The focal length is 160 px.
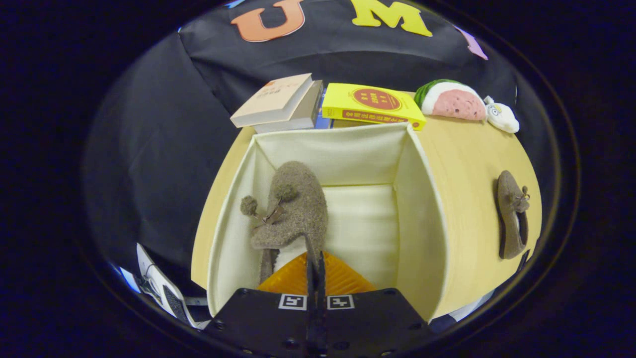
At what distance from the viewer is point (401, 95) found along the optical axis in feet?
1.293

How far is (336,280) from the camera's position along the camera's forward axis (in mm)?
86

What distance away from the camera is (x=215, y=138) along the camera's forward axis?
674mm

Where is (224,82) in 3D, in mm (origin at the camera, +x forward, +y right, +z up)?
(540, -505, 588)

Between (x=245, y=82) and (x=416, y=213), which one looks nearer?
(x=416, y=213)

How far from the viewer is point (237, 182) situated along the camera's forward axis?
151mm

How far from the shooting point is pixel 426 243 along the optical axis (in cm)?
11.0

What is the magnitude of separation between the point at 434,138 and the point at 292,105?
1.218 ft

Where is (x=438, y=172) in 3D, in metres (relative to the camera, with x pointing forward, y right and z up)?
(0.270, 0.243, 0.023)

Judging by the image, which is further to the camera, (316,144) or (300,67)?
(300,67)

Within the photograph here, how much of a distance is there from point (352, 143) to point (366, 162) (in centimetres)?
4.5

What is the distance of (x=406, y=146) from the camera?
0.161m

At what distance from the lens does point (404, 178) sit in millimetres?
185

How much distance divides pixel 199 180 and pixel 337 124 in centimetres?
72.0

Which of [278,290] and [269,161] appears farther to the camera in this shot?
[269,161]

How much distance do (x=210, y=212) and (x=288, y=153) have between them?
27.4 cm

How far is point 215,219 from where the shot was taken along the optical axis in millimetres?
290
